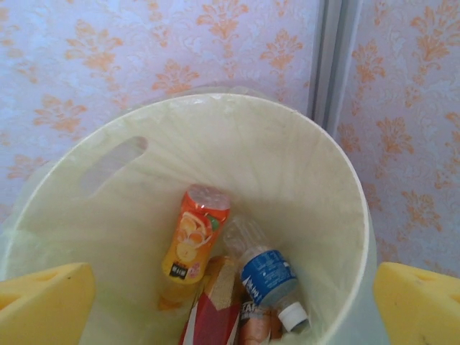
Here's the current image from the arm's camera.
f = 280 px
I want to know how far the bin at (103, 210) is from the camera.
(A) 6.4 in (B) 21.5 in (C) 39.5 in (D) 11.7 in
(D)
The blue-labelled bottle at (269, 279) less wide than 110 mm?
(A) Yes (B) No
(A)
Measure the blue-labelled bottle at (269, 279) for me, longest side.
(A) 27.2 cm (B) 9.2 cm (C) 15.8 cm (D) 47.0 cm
(C)
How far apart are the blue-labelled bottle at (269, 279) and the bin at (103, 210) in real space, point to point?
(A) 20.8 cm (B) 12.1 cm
(A)
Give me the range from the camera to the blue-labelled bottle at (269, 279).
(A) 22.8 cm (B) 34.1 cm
(B)
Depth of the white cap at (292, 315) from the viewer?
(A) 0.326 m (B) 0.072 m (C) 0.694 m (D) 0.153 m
(A)
